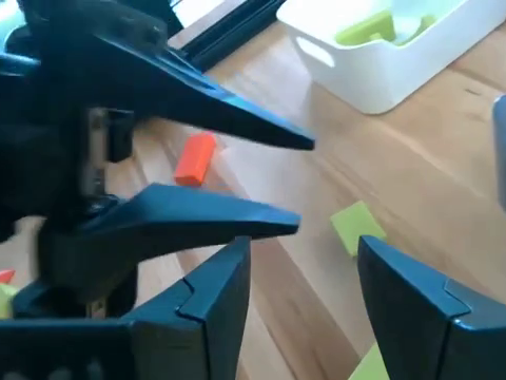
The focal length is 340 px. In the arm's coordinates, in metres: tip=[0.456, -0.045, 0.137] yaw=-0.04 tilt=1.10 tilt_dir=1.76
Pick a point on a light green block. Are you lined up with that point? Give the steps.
Light green block: pixel (354, 224)
Where the gripper would land, going straight down: (388, 357)
Gap right in the image ≈ -0.005 m
Gap up in the image ≈ 0.097 m
Image right, in the arm's axes = (cos(yaw), sin(yaw)) = (cos(-0.04), sin(-0.04)) = (0.999, -0.040)
Image up, in the arm's axes = (-sin(yaw), cos(yaw)) = (0.040, 0.999)
Move = gap right × image right + gap up × image up = -0.005 × (0.999, -0.040) + 0.097 × (0.040, 0.999) = (-0.001, 0.097) m
New position = tip + move = (0.456, -0.045) + (-0.001, 0.097) = (0.455, 0.052) m
Distance to move = √((-0.001)² + 0.097²) = 0.097 m
Lined up (within 0.02 m)? 0.097 ≥ 0.02, so no
